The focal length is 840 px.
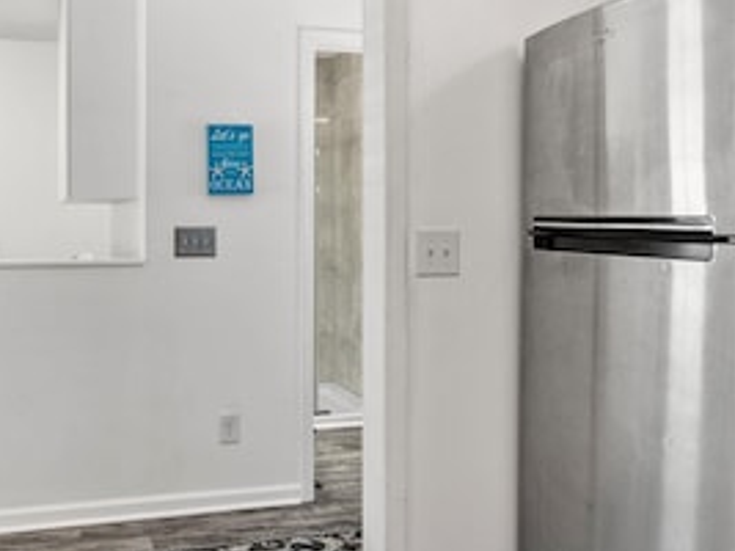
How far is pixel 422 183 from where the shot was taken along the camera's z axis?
7.48ft

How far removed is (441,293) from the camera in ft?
7.56

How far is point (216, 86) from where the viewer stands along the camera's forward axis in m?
3.76

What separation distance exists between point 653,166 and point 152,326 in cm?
240

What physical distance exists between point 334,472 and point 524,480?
217cm

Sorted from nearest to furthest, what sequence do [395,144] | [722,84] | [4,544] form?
[722,84] → [395,144] → [4,544]

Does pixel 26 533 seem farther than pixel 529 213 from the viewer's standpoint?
Yes

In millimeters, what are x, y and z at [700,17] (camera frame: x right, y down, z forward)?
(649, -509, 1750)

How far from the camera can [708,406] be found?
5.76 ft

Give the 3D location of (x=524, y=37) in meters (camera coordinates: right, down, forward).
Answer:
(0.42, -0.66, 2.40)

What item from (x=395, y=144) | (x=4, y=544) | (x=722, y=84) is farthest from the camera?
(x=4, y=544)

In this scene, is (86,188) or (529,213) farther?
(86,188)

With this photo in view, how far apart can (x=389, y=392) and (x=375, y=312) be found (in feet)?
0.72

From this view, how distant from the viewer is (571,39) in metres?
2.10

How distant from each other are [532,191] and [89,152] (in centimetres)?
226

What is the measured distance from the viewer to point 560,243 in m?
2.19

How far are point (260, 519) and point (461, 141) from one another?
2.07m

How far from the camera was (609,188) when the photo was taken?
1.99 metres

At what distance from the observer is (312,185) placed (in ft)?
13.0

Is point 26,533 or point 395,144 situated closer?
point 395,144

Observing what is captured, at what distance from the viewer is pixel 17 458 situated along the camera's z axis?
3.40 metres

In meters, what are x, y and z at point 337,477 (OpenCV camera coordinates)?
(-0.17, 1.03, 4.30)

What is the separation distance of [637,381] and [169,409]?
2316 mm
